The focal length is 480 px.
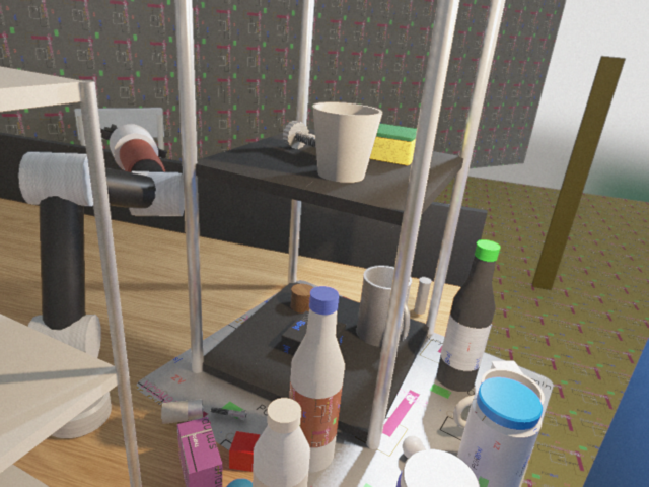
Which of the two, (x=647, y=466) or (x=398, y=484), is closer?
(x=398, y=484)

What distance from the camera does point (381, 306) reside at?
75.4cm

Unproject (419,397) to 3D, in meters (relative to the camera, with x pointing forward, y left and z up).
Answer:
(0.707, -0.140, -0.226)

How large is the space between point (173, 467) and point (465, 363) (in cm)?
41.7

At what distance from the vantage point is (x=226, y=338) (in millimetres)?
773

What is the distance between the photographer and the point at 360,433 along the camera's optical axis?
625mm

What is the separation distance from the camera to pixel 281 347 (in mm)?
751

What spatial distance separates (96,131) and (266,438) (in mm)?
297

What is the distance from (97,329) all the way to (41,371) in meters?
0.23

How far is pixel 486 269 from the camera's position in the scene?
0.65 metres

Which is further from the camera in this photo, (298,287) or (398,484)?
(298,287)

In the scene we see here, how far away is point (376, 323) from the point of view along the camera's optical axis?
768 millimetres

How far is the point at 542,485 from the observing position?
160.5 centimetres

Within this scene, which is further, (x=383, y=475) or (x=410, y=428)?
(x=410, y=428)

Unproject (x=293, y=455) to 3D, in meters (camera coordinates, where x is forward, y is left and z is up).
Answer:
(0.434, 0.028, -0.191)

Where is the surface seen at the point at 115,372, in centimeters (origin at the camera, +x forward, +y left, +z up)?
(37.6, 16.4, -10.1)

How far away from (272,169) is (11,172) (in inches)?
45.52

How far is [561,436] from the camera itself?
5.935 ft

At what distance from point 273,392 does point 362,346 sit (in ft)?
0.58

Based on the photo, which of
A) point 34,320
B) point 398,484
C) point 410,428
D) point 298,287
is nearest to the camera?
point 398,484

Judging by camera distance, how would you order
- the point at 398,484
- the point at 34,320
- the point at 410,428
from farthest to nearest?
the point at 410,428 > the point at 34,320 > the point at 398,484

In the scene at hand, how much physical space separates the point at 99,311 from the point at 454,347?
1.961 feet

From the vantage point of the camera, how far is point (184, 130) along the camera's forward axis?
0.56m
